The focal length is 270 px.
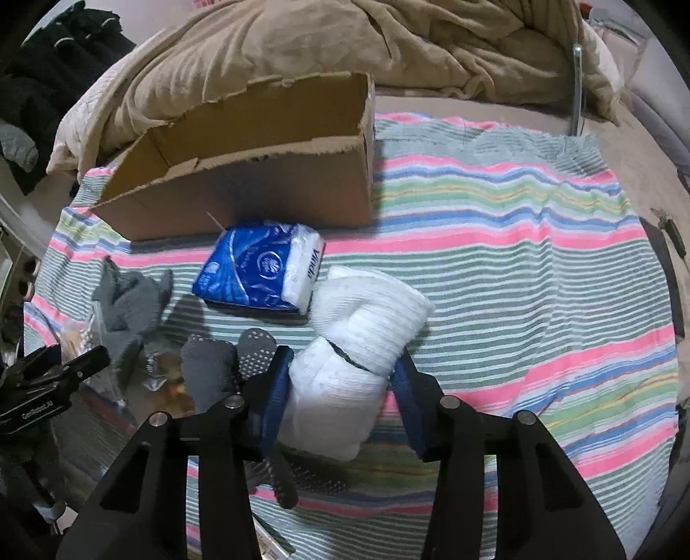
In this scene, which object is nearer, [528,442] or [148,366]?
[528,442]

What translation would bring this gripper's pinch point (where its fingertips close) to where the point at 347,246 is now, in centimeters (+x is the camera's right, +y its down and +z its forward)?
(0.4, -6.1, 3.3)

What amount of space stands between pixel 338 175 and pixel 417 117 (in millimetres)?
177

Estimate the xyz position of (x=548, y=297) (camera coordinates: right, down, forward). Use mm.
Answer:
(124, 7, 123)

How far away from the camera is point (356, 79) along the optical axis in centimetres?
16.3

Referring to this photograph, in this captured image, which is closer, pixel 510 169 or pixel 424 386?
pixel 424 386

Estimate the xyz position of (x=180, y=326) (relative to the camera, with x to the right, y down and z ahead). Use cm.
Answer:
(-11.2, 2.9, 16.1)

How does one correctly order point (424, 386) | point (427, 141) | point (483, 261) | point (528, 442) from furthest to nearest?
point (427, 141)
point (483, 261)
point (424, 386)
point (528, 442)

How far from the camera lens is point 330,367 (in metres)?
0.102

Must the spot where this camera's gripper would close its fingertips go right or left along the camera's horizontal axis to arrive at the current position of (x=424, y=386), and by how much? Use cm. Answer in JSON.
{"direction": "right", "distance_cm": 2.8}

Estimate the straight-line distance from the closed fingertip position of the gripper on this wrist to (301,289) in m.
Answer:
0.040

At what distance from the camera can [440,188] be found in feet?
0.593

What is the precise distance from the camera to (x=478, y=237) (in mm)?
157

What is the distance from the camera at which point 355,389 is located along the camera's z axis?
0.326ft

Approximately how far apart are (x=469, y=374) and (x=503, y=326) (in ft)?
0.108

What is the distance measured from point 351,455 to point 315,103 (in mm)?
245

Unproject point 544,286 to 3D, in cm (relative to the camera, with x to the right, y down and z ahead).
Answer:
(12.4, 0.1, 12.7)

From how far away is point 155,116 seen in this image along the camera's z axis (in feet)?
1.117

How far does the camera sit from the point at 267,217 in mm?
159

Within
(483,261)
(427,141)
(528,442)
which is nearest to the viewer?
(528,442)

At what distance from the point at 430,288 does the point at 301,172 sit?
3.72 inches

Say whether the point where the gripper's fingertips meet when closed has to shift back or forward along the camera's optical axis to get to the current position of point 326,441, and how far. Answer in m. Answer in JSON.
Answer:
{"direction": "back", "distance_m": 0.031}

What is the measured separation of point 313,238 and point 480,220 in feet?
0.373

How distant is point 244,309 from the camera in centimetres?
15.3

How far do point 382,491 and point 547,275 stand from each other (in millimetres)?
158

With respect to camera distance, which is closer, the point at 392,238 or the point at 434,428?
the point at 434,428

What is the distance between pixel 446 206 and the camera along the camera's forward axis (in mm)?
172
